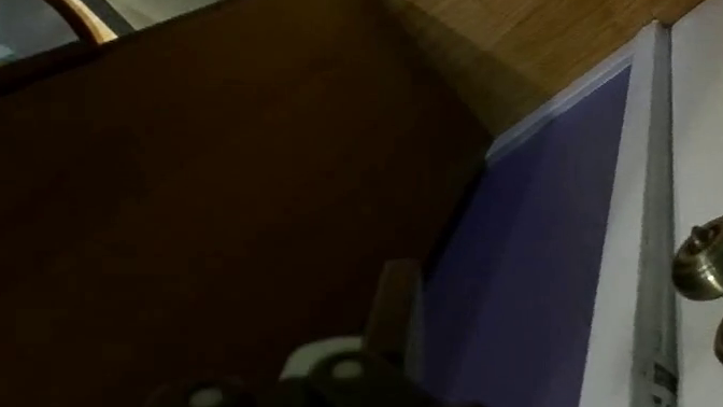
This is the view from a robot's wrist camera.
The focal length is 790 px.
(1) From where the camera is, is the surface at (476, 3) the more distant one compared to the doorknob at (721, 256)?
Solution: Yes
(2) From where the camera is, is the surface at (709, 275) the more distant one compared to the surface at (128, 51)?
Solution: No
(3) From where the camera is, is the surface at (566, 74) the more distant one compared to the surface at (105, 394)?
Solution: Yes
